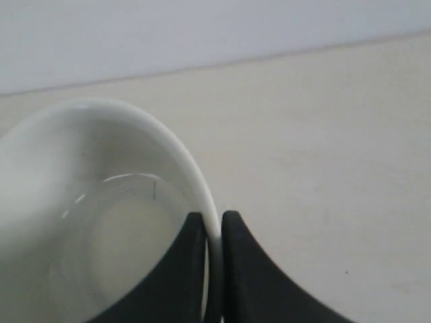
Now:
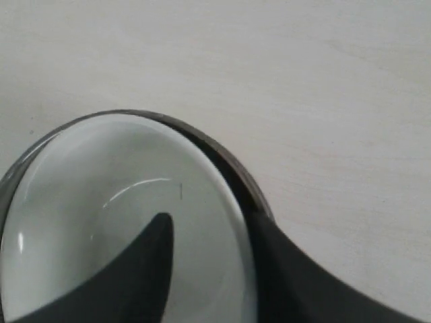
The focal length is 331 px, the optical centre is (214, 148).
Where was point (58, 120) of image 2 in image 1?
out of view
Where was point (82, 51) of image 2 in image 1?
out of view
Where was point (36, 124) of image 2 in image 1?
out of view
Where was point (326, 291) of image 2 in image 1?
on the gripper
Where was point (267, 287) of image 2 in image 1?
on the gripper
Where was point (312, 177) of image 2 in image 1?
out of view
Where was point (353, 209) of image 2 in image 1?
out of view
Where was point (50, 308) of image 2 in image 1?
on the gripper
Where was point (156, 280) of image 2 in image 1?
on the gripper
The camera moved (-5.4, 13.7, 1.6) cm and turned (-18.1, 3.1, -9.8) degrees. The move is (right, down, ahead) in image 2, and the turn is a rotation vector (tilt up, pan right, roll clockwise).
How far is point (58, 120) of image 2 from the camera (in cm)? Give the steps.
In image 1: out of view, so can't triangulate
Depth by eye: about 26.6 cm
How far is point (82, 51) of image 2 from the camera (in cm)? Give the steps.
In image 1: out of view, so can't triangulate
Depth by eye: about 27.2 cm
